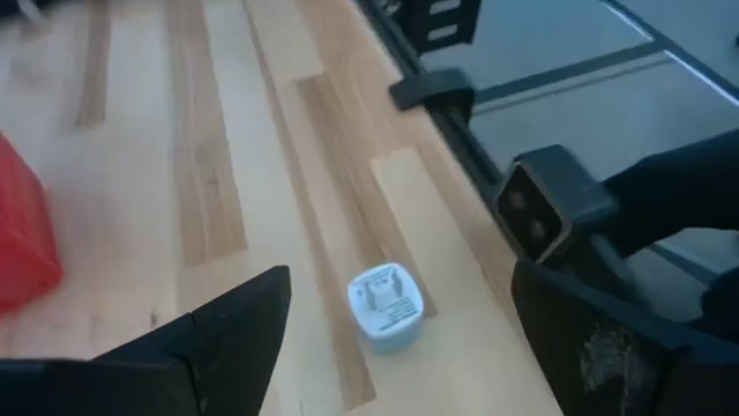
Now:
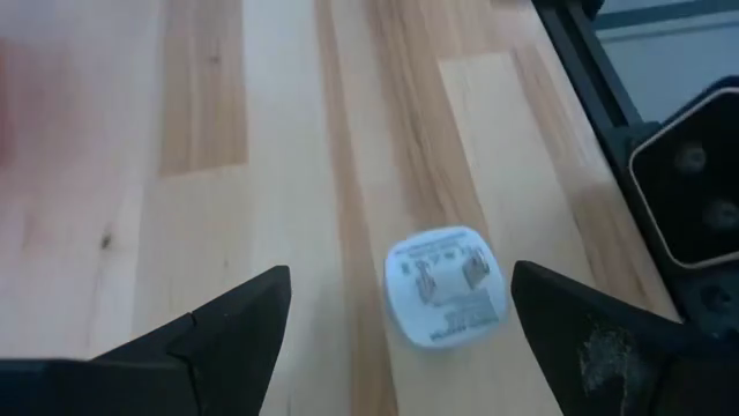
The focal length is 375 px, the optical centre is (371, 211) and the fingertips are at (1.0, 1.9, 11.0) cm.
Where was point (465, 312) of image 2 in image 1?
[398, 311]
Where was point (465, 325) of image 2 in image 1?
[399, 318]
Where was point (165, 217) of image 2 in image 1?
[195, 293]
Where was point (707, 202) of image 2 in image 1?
[530, 223]
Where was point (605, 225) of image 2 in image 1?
[492, 250]
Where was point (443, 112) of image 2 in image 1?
[377, 194]
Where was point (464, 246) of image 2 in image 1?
[392, 273]
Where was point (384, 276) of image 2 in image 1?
[348, 300]
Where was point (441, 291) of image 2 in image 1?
[382, 302]
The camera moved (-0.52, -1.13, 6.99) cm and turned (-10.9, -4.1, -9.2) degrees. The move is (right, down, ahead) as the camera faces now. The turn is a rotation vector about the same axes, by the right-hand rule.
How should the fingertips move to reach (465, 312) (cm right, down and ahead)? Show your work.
Match in image 1: (398, 311)
Lens distortion: small
Without the rotation = (398, 311) rotated by (10.9, 4.1, 9.2) degrees = (413, 243)
Parallax in y = 243 − 312 = -69 px
Pixels from centre = 243 − 211 = 32 px
Depth = (focal length × move down − pixels from centre × move ahead) / parallax = (375 × (-1.13) − 32 × 6.99) / (-69) = (-423.75 − 223.68) / (-69) = -647.43 / (-69) = 9.4 cm
Right of the camera = (x − centre x) × depth / focal length = (465 − 371) × 9.4 / 375 = 2.4 cm
Down from the camera = (y − centre y) × depth / focal length = (312 − 211) × 9.4 / 375 = 2.5 cm
Offset = (right, down, depth) − fingertips = (2.4, 2.5, 9.4) − (1.0, 1.9, 11.0) = (1.4, 0.6, -1.6) cm
Between the fingers? yes
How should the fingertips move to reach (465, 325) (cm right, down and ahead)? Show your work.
Match in image 1: (399, 318)
Lens distortion: small
Without the rotation = (399, 318) rotated by (10.9, 4.1, 9.2) degrees = (413, 250)
Parallax in y = 250 − 325 = -75 px
Pixels from centre = 250 − 211 = 39 px
Depth = (focal length × move down − pixels from centre × move ahead) / parallax = (375 × (-1.13) − 39 × 6.99) / (-75) = (-423.75 − 272.61) / (-75) = -696.36 / (-75) = 9.3 cm
Right of the camera = (x − centre x) × depth / focal length = (465 − 371) × 9.3 / 375 = 2.3 cm
Down from the camera = (y − centre y) × depth / focal length = (325 − 211) × 9.3 / 375 = 2.8 cm
Offset = (right, down, depth) − fingertips = (2.3, 2.8, 9.3) − (1.0, 1.9, 11.0) = (1.3, 0.9, -1.7) cm
Between the fingers? yes
